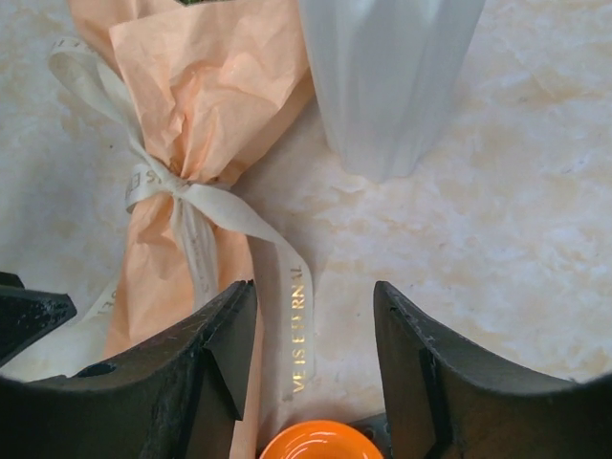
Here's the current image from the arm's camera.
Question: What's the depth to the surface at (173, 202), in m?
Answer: It's 0.269 metres away.

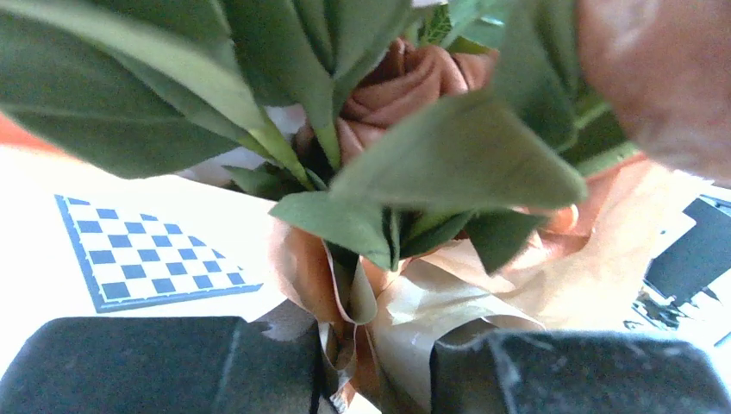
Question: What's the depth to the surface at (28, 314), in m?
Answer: It's 0.471 metres away.

